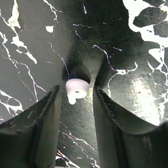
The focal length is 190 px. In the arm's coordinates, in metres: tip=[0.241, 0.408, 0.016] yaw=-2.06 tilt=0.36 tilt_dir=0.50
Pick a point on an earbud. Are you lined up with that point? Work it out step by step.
Earbud: pixel (77, 86)
Where the gripper would land: (75, 90)
Error right in the picture ≈ 0.003 m
Error up in the picture ≈ 0.007 m
Picture right, in the arm's axes = (cos(yaw), sin(yaw)) = (cos(-2.06), sin(-2.06)) = (-0.470, -0.883)
Picture up, in the arm's axes = (-sin(yaw), cos(yaw)) = (0.883, -0.470)
Move = error right × picture right + error up × picture up = 0.003 × (-0.470, -0.883) + 0.007 × (0.883, -0.470) = (0.005, -0.006) m
Target = tip + move = (0.241, 0.408) + (0.005, -0.006) = (0.246, 0.402) m
Distance to move = √(0.005² + (-0.006)²) = 0.008 m
Lined up (within 0.02 m)? 0.008 < 0.02, so yes
